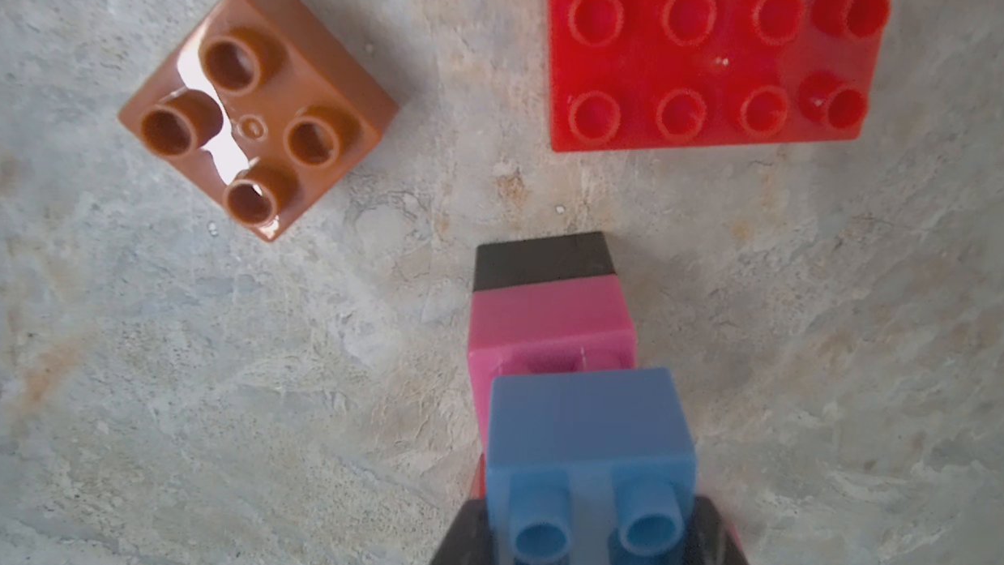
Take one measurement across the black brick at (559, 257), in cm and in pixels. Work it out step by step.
Physical size ≈ 3.1 cm
Edges: (474, 269), (609, 251)
Apparent size = √((609 - 474)² + (269 - 251)²) = 136 px
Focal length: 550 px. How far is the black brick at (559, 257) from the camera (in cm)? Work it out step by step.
Depth = focal length × physical size / apparent size = 550 × 3.1 / 136 = 12.5 cm
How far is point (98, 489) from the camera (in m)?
0.150
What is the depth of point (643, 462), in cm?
8.1
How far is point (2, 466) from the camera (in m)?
0.143
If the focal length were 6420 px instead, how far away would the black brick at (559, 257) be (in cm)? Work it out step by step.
Depth = focal length × physical size / apparent size = 6420 × 3.1 / 136 = 146.3 cm
